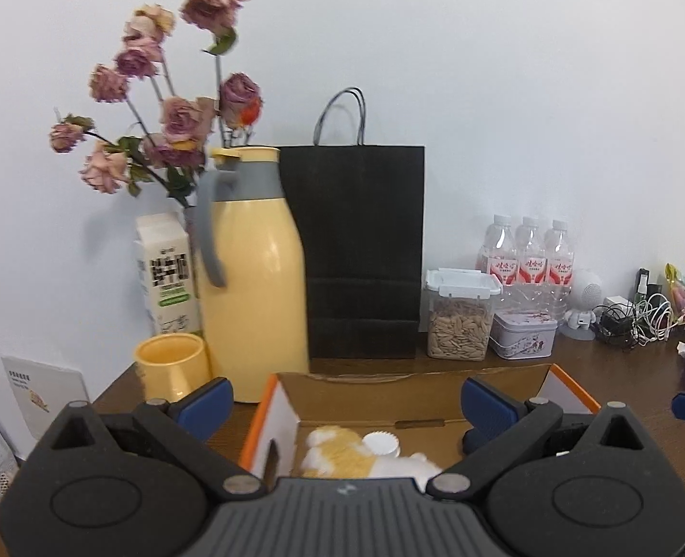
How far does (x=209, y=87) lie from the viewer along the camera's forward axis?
1.915ft

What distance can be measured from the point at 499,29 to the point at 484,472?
76.5 centimetres

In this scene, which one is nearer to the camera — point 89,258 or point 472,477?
point 472,477

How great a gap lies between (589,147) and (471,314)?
0.459 metres

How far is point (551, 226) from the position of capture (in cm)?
61.3

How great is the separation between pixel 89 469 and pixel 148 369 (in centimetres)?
37.1

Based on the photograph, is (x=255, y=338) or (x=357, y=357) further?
(x=357, y=357)

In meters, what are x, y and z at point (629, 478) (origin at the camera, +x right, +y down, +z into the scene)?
(0.058, 0.040, 0.046)

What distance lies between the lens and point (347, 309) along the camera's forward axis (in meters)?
0.556

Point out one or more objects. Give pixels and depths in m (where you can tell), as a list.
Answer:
- yellow-and-white plush toy [336,456]: 0.247 m
- open cardboard box [398,394]: 0.380 m
- white bottle cap [383,444]
- yellow thermos jug [254,278]: 0.400 m

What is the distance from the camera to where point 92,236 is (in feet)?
2.173

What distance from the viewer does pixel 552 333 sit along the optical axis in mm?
536

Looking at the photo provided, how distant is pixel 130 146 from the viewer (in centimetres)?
47.3

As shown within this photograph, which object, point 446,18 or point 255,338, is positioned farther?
point 446,18

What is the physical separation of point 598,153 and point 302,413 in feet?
2.435

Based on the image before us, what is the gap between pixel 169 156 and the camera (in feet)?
1.377

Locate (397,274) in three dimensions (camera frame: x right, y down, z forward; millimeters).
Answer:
(84, -6, 538)

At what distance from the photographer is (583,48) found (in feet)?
1.710
